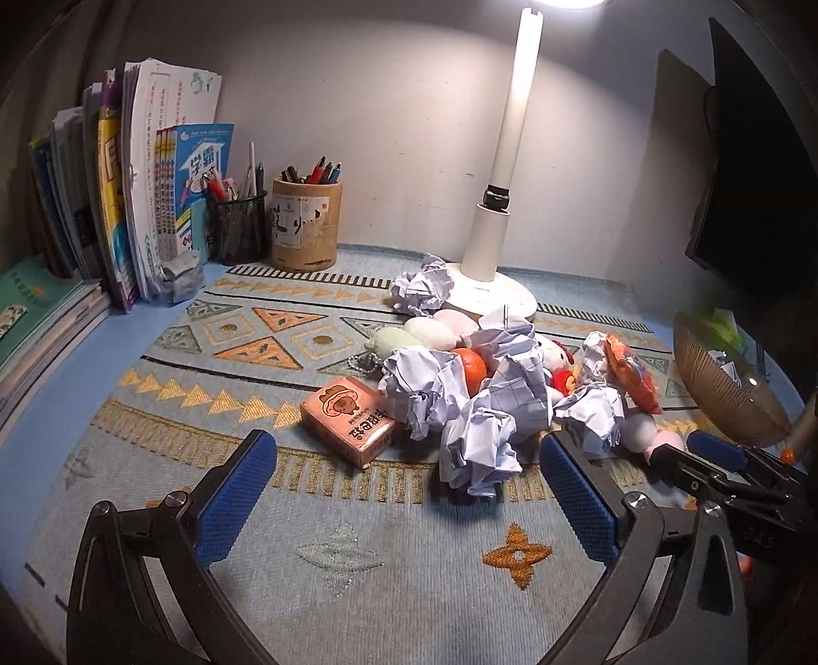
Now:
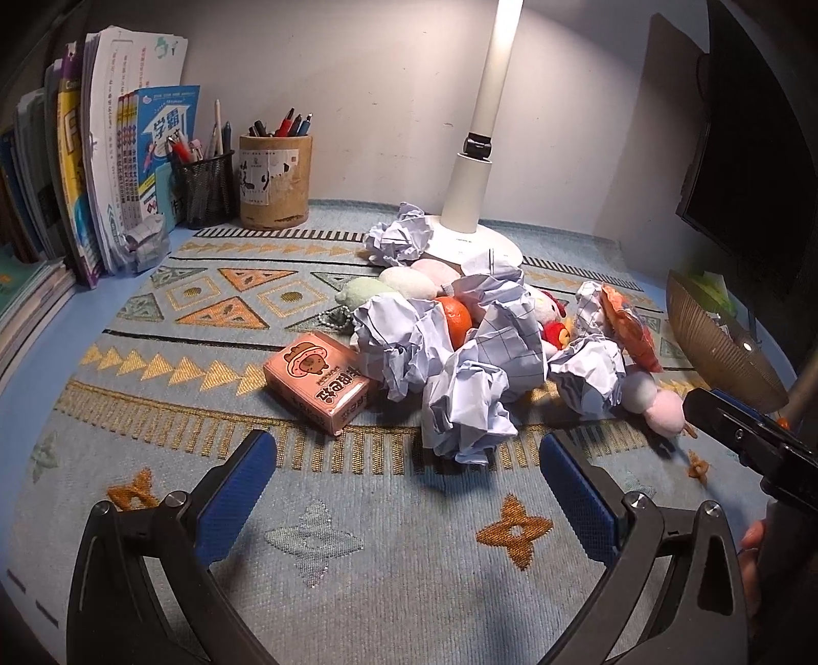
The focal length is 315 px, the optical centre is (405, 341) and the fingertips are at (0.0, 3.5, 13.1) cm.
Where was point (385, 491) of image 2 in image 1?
[405, 517]
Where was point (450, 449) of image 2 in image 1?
[463, 483]
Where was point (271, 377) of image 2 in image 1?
[307, 414]
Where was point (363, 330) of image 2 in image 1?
[392, 378]
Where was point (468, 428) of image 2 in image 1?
[479, 466]
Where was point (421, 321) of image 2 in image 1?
[442, 372]
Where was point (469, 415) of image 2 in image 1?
[480, 455]
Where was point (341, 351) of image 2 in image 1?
[370, 395]
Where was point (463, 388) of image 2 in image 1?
[476, 431]
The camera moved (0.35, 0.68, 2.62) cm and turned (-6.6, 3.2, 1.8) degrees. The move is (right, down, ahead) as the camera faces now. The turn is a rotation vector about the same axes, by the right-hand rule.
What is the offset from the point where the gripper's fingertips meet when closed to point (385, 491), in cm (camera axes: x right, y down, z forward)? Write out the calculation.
Same point in image 1: (405, 517)
Lens distortion: too large to triangulate
Estimated depth ≈ 14.5 cm
Right of the camera ≈ -1.0 cm
Down from the camera ≈ 7.5 cm
Offset = (right, down, depth) - fingertips = (-1.0, 7.5, 14.5) - (0.0, 3.5, 13.1) = (-1.0, 4.0, 1.4) cm
Would the fingertips close on that exact spot? no
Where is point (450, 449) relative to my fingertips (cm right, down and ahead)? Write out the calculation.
Same point in image 1: (463, 483)
Lens distortion: too large to triangulate
Estimated depth ≈ 14.9 cm
Right of the camera ≈ 2.2 cm
Down from the camera ≈ 5.4 cm
Offset = (right, down, depth) - fingertips = (2.2, 5.4, 14.9) - (0.0, 3.5, 13.1) = (2.2, 1.9, 1.8) cm
Would the fingertips close on that exact spot? no
